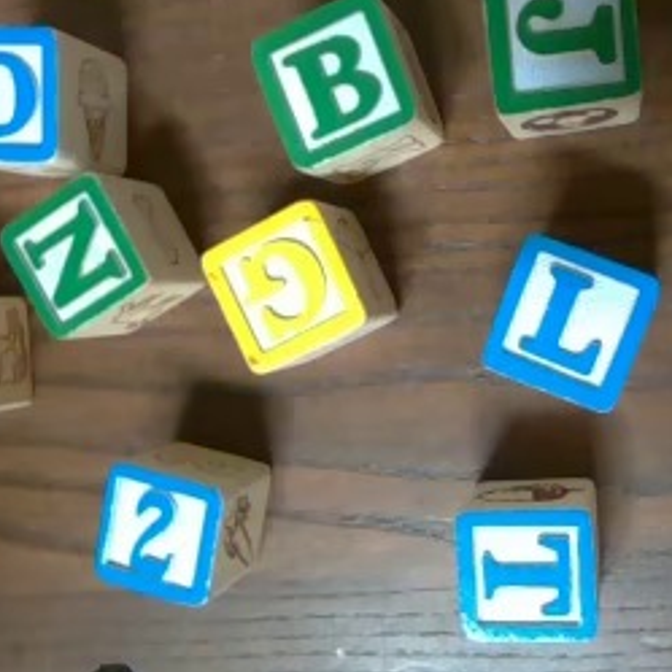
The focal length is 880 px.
Filling the blank in 'the yellow cube near <295, 276> is to the ___ of the blue-lettered cube near <578, 300>', which word makes it true, right or left?
Answer:
left
Which side of the image, left or right, is farther from the blue-lettered cube near <578, 300>?
Answer:
left
